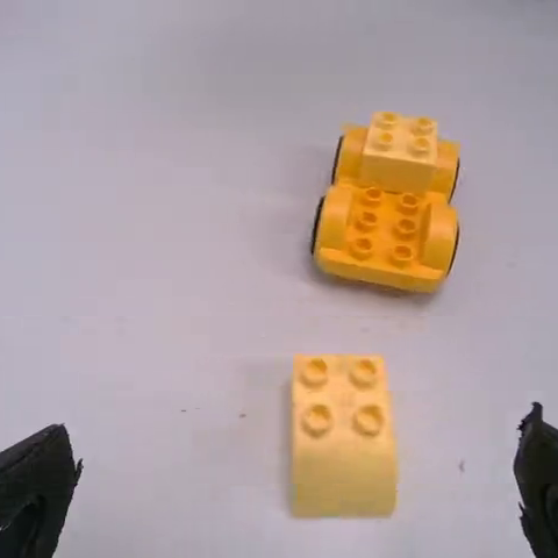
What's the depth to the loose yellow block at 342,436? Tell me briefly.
145 millimetres from the camera.
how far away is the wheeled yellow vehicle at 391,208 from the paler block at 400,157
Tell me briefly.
Around 23 millimetres, point to point.
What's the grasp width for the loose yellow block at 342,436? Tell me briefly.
Just about 33 millimetres.
